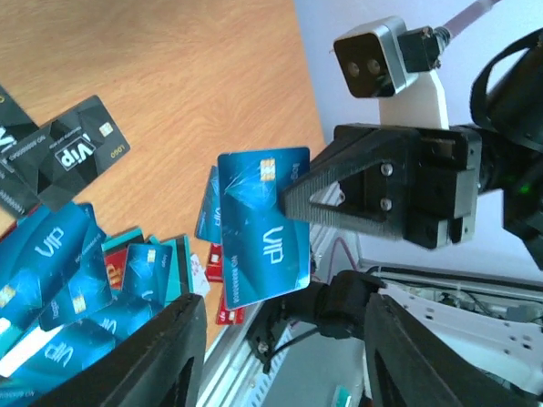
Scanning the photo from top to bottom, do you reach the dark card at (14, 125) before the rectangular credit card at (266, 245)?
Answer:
Yes.
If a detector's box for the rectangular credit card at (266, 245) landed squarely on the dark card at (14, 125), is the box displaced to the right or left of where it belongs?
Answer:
Left.
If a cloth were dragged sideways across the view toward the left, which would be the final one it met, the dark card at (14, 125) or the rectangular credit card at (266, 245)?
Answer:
The dark card.
